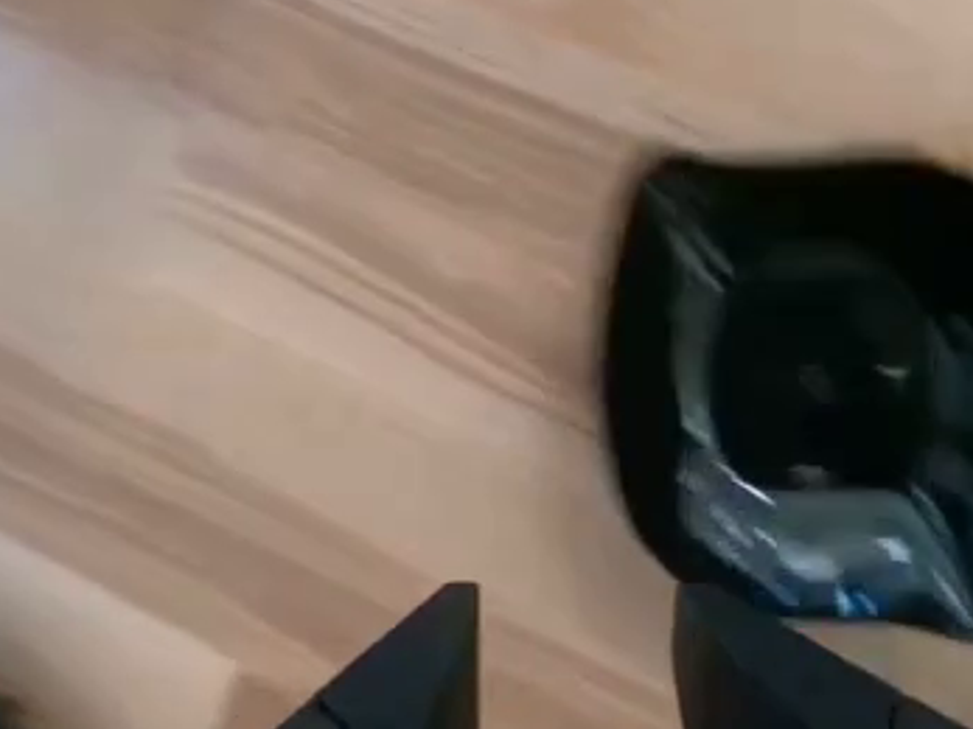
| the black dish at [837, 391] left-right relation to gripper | right |
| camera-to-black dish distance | 17 centimeters |
